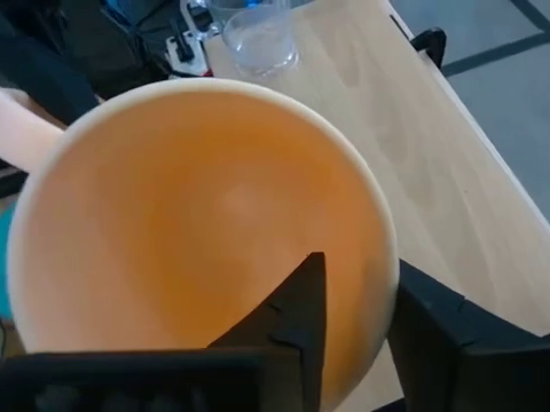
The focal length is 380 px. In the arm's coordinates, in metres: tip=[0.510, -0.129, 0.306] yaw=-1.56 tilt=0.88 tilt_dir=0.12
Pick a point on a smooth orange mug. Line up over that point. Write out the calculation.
Smooth orange mug: at (189, 218)
Where the gripper would land: (361, 268)
Offset right in the image ~ -0.059 m
Offset up in the image ~ 0.023 m
Image right, in the arm's axes = (cos(yaw), sin(yaw)) = (cos(-1.56), sin(-1.56)) = (0.011, -1.000)
Image up, in the arm's axes = (-sin(yaw), cos(yaw)) = (1.000, 0.011)
Move = offset right * image right + offset up * image up = -0.059 * (0.011, -1.000) + 0.023 * (1.000, 0.011) = (0.022, 0.059) m
New position = tip + move = (0.510, -0.129) + (0.022, 0.059) = (0.532, -0.070) m
Distance to move = sqrt(0.022**2 + 0.059**2) = 0.063 m
Lined up to begin with (within 0.02 m)? 0.063 >= 0.02, so no
